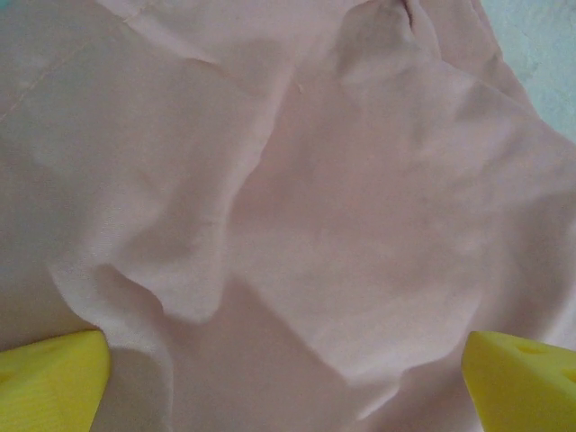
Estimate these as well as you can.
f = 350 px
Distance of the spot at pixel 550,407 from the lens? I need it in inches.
2.6 inches.

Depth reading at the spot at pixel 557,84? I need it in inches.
10.4 inches.

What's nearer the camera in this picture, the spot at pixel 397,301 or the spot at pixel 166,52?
The spot at pixel 166,52.

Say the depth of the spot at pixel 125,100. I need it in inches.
4.7 inches.

